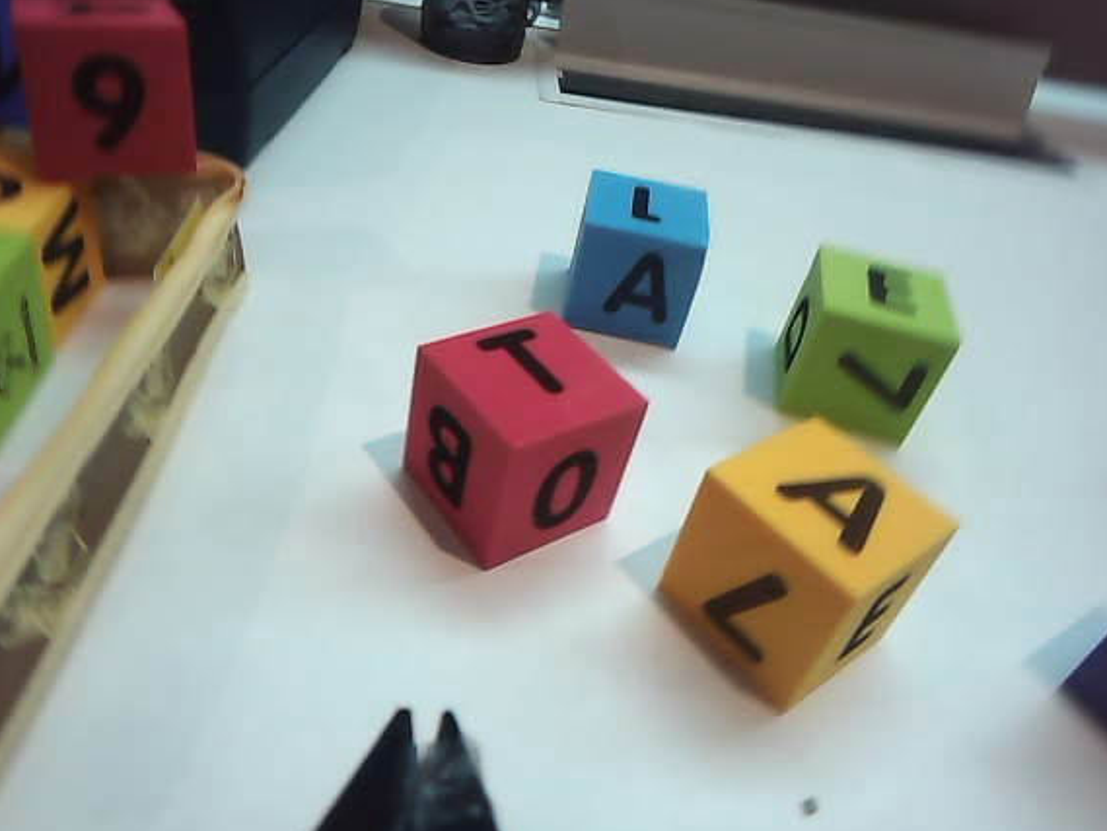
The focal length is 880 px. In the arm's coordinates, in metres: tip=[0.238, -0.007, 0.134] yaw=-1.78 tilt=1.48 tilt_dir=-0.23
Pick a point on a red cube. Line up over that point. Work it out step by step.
Red cube: at (522, 436)
Going straight down, the gripper lands: below the picture
Gap right in the picture ≈ 0.020 m
Gap up in the picture ≈ 0.133 m
Picture right, in the arm's axes = (cos(yaw), sin(yaw)) = (cos(-1.78), sin(-1.78)) = (-0.208, -0.978)
Picture up, in the arm's axes = (-sin(yaw), cos(yaw)) = (0.978, -0.208)
Move = gap right × picture right + gap up × picture up = 0.020 × (-0.208, -0.978) + 0.133 × (0.978, -0.208) = (0.126, -0.047) m
New position = tip + move = (0.238, -0.007) + (0.126, -0.047) = (0.364, -0.054) m
Length of the move = √(0.126² + (-0.047)²) = 0.134 m
Lined up before moving (within 0.02 m)? 0.134 ≥ 0.02, so no
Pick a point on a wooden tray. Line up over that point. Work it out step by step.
Wooden tray: at (86, 469)
Going straight down, the gripper lands: below the picture
Gap right in the picture ≈ -0.089 m
Gap up in the picture ≈ 0.114 m
Picture right, in the arm's axes = (cos(yaw), sin(yaw)) = (cos(-1.78), sin(-1.78)) = (-0.208, -0.978)
Picture up, in the arm's axes = (-sin(yaw), cos(yaw)) = (0.978, -0.208)
Move = gap right × picture right + gap up × picture up = -0.089 × (-0.208, -0.978) + 0.114 × (0.978, -0.208) = (0.130, 0.063) m
New position = tip + move = (0.238, -0.007) + (0.130, 0.063) = (0.368, 0.056) m
Length of the move = √(0.130² + 0.063²) = 0.144 m
Lined up before moving (within 0.02 m)? 0.144 ≥ 0.02, so no
